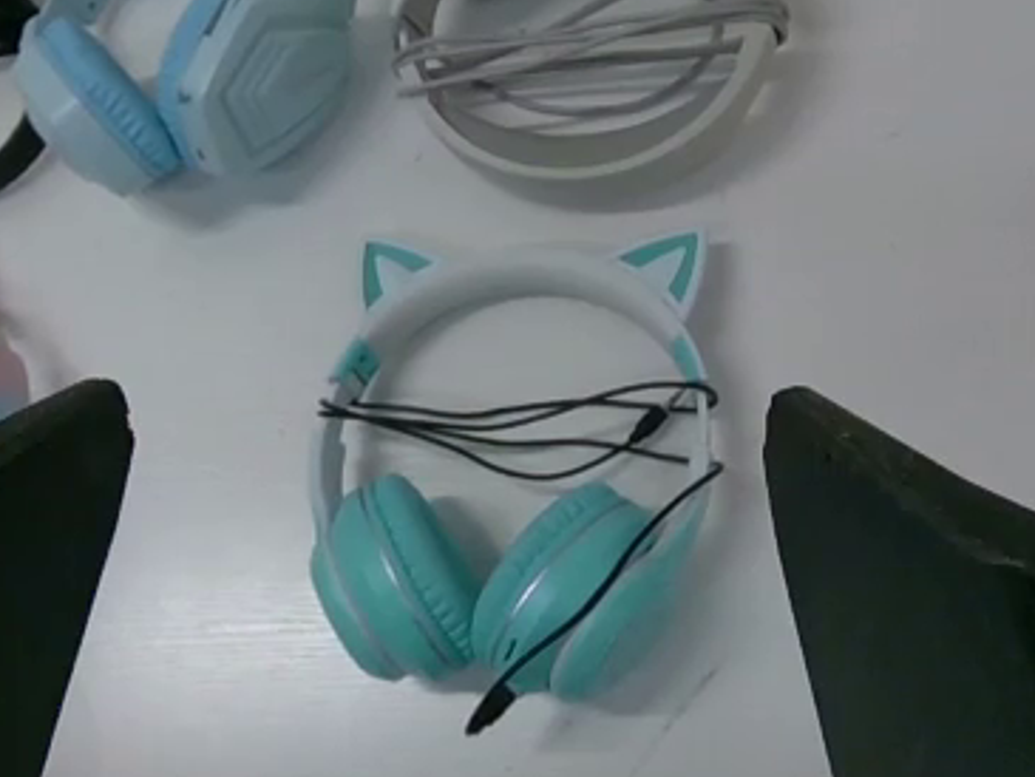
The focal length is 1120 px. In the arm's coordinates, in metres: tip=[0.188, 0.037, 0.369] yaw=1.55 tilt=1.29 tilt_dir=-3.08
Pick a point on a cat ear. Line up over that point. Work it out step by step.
Cat ear: pixel (670, 259)
Where the gripper would land: (710, 638)
Gap right in the image ≈ -0.004 m
Gap up in the image ≈ 0.163 m
Image right, in the arm's axes = (cos(yaw), sin(yaw)) = (cos(1.55), sin(1.55)) = (0.021, 1.000)
Image up, in the arm's axes = (-sin(yaw), cos(yaw)) = (-1.000, 0.021)
Move = gap right · image right + gap up · image up = -0.004 · (0.021, 1.000) + 0.163 · (-1.000, 0.021) = (-0.163, -0.001) m
New position = tip + move = (0.188, 0.037) + (-0.163, -0.001) = (0.025, 0.036) m
Length of the move = √((-0.163)² + (-0.001)²) = 0.163 m
Lined up before the move (within 0.02 m)? 0.163 ≥ 0.02, so no
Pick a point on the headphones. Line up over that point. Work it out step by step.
Headphones: pixel (248, 86)
Where the gripper would land: (710, 638)
Gap right in the image ≈ -0.197 m
Gap up in the image ≈ 0.255 m
Image right, in the arm's axes = (cos(yaw), sin(yaw)) = (cos(1.55), sin(1.55)) = (0.021, 1.000)
Image up, in the arm's axes = (-sin(yaw), cos(yaw)) = (-1.000, 0.021)
Move = gap right · image right + gap up · image up = -0.197 · (0.021, 1.000) + 0.255 · (-1.000, 0.021) = (-0.259, -0.192) m
New position = tip + move = (0.188, 0.037) + (-0.259, -0.192) = (-0.071, -0.155) m
Length of the move = √((-0.259)² + (-0.192)²) = 0.322 m
Lined up before the move (within 0.02 m)? 0.322 ≥ 0.02, so no
